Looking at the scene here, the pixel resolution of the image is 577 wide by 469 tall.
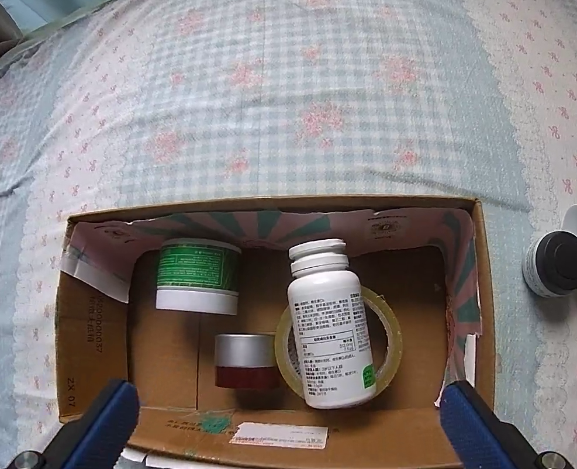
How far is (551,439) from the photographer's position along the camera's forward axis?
0.723 feet

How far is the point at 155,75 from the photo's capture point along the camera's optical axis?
417mm

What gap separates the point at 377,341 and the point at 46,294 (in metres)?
0.380

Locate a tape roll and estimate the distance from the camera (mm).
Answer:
[393, 344], 239 mm

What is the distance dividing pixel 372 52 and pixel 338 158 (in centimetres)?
14.4

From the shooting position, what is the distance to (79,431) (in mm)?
74

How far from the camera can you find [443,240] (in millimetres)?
263

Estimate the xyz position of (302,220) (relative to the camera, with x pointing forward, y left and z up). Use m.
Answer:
(0.242, -0.009, 0.009)

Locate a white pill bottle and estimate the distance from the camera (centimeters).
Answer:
(330, 327), 21.1 centimeters

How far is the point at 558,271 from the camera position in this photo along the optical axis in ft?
0.747

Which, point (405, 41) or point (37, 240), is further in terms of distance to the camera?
point (37, 240)

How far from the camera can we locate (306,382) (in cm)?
21.6

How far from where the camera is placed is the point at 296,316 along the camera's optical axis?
8.80 inches

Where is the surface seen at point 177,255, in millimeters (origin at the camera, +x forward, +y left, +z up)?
(266, 85, -15)

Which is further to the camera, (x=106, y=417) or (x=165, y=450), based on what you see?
(x=165, y=450)

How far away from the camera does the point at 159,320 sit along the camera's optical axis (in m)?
0.321

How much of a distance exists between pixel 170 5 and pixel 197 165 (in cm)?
31.6

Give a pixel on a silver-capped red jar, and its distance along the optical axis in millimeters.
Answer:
[245, 360], 254 millimeters

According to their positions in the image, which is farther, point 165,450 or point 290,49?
point 290,49

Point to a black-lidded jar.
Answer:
(556, 262)

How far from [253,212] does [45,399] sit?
35.2 cm

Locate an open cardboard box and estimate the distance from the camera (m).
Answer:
[93, 338], 0.273 m

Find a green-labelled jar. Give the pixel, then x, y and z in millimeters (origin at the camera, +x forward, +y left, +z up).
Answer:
(199,275), at (262, 67, -30)
